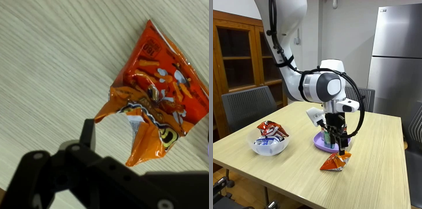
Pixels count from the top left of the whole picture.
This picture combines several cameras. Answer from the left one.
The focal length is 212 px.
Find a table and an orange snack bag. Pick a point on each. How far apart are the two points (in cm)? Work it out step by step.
Table: at (26, 101), depth ≈ 26.6 cm
Orange snack bag: at (162, 78), depth ≈ 19.7 cm
Difference in the image plane ≈ 15.6 cm
Depth difference = 26.6 − 19.7 = 6.9 cm
Total distance = √(difference in the image plane² + depth difference²) = √(15.6² + 6.9²) = 17.1 cm
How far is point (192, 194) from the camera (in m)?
0.08
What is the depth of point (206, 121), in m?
0.25
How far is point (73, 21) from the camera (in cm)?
22.1
